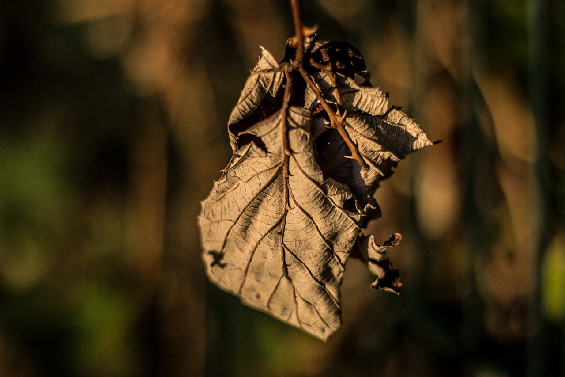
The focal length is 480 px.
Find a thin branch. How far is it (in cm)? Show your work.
Position in the image: (335, 121)
Edges: (300, 66), (366, 169)
Apparent size = sqrt((366 - 300)^2 + (169 - 66)^2) = 122 px
True size: about 3.6 cm
Distance = focal length * true size / apparent size = 480 * 3.6 / 122 = 14.2 cm
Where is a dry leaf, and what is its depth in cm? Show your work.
Position in the image: (304, 184)
Edges: (275, 316), (336, 44)
Apparent size = sqrt((336 - 275)^2 + (316 - 44)^2) = 279 px
True size: about 8.6 cm
Distance = focal length * true size / apparent size = 480 * 8.6 / 279 = 14.8 cm
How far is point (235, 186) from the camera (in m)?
0.151
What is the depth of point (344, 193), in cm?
14.5
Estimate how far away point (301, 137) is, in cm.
13.7
